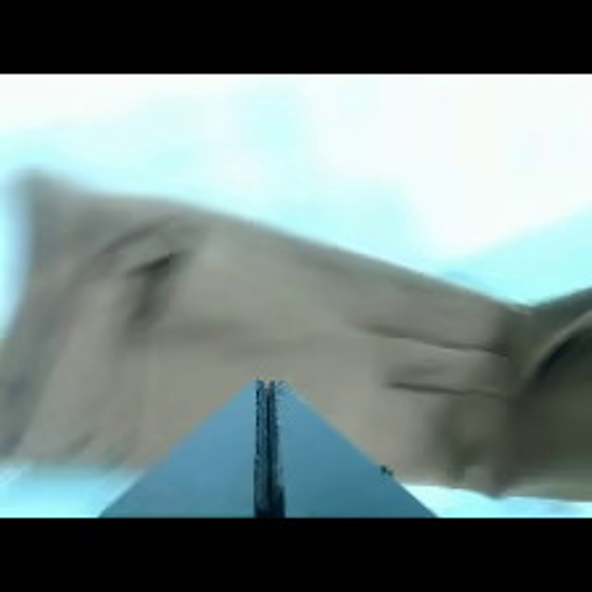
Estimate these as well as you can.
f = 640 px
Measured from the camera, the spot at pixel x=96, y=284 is 13.8 in away.
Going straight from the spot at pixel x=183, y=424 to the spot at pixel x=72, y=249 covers 4.9 in.
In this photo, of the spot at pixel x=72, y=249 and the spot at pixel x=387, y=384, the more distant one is the spot at pixel x=387, y=384.
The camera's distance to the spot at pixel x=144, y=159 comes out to 14.0 in.
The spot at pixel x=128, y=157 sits 13.8 in from the camera.
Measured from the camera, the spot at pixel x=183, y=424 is 15.3 in away.
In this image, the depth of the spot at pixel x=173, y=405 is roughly 15.1 in.
